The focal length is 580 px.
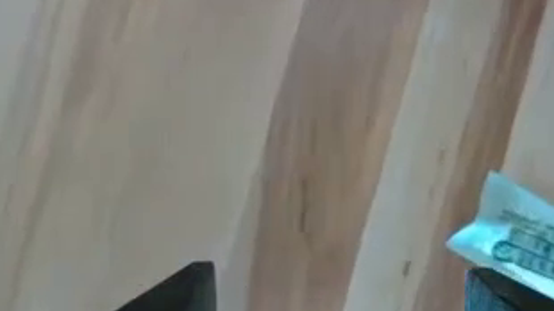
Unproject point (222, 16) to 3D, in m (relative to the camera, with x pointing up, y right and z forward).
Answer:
(0.048, -0.019, 0.206)

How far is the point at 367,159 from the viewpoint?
20.7 cm

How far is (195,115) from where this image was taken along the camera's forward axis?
0.20 metres

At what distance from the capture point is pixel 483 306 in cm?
10.2

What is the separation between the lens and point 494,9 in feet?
0.71

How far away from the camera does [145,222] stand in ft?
0.65

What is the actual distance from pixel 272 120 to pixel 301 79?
18mm

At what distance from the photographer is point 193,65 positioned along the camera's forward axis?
0.20 meters

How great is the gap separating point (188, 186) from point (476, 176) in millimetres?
104

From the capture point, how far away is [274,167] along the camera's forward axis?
0.20 meters

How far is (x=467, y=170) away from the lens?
8.25 inches

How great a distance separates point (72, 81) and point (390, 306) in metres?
0.14

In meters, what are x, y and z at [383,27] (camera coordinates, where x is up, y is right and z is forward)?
(0.046, 0.039, 0.211)

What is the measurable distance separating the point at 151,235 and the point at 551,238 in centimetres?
14.5

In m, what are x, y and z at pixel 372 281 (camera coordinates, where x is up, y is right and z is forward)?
(-0.045, 0.034, 0.203)

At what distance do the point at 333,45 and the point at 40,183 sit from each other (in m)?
0.11

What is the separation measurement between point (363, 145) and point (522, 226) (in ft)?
0.22

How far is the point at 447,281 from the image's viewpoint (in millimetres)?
206
